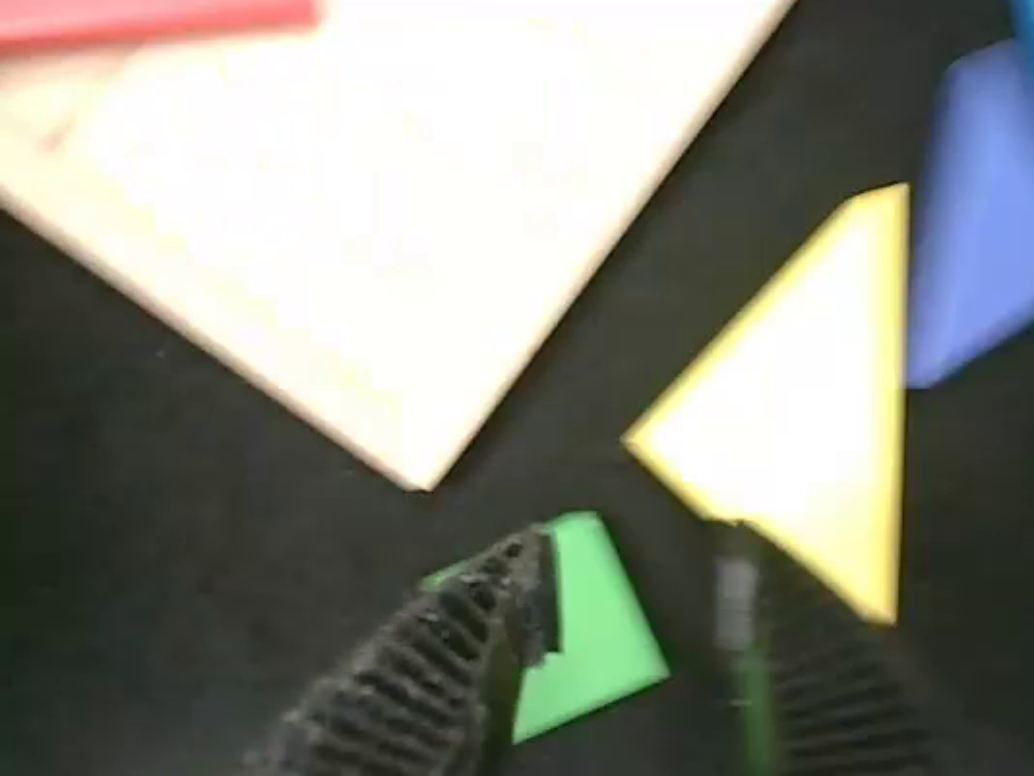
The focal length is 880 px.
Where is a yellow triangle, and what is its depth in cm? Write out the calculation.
Position in the image: (777, 432)
Edges: (660, 396), (902, 402)
Apparent size = sqrt((902 - 660)^2 + (402 - 396)^2) = 242 px
Actual size ≈ 5.1 cm
Distance from the camera = focal length * actual size / apparent size = 880 * 5.1 / 242 = 18.5 cm
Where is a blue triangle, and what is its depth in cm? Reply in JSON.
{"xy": [1017, 233], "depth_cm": 18.0}
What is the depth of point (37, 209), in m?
0.154
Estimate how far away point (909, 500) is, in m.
0.186
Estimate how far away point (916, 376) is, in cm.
18.1
